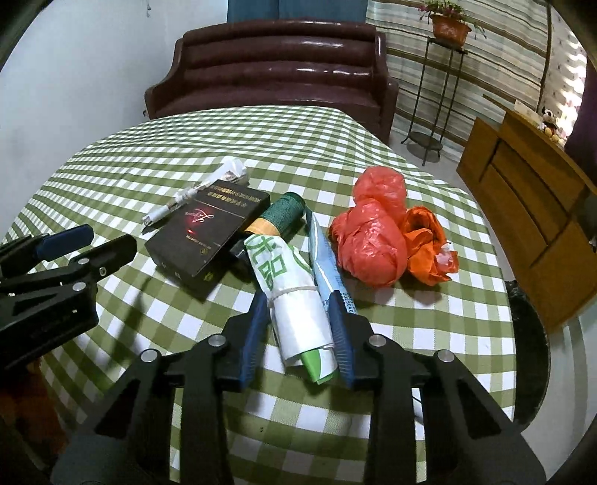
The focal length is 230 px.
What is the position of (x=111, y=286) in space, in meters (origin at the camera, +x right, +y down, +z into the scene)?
(-0.152, 0.037, 0.138)

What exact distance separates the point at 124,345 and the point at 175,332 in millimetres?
45

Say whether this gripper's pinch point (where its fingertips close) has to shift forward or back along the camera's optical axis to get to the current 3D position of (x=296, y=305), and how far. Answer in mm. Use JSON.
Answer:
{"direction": "back", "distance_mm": 22}

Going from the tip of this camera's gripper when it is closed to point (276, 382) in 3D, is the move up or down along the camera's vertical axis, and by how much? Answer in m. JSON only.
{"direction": "down", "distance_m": 0.041}

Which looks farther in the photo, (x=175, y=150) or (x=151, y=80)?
(x=151, y=80)

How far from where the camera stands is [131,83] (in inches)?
51.64

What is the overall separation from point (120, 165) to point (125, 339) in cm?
28.4

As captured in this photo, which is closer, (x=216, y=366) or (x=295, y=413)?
(x=216, y=366)

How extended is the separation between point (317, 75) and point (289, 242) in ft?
6.104

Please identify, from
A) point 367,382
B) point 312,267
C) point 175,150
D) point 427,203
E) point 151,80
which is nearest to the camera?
point 367,382

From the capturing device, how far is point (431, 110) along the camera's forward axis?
4.521 feet

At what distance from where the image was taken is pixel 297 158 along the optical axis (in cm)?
25.0

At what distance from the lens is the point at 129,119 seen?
149.6cm

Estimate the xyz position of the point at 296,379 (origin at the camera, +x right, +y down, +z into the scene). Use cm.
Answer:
(-0.1, 7.6, 10.9)

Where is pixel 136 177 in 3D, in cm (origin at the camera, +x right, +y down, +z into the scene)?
(-21.1, -8.3, 23.7)

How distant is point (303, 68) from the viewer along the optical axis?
1466mm

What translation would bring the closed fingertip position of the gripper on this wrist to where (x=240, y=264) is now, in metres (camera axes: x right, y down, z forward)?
(-0.039, -0.021, 0.017)

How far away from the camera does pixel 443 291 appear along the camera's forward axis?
140 mm

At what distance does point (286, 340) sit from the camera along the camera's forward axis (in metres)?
0.101

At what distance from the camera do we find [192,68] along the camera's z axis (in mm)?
1501

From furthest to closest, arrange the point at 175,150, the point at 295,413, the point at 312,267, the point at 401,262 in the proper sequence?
the point at 175,150 → the point at 312,267 → the point at 401,262 → the point at 295,413

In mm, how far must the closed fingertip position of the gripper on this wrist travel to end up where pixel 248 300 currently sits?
35

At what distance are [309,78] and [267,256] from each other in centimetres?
189.3

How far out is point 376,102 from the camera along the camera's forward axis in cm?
136.0

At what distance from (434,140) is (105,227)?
75.84 inches

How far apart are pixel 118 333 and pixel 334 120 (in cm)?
44.9

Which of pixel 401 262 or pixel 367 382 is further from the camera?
pixel 401 262
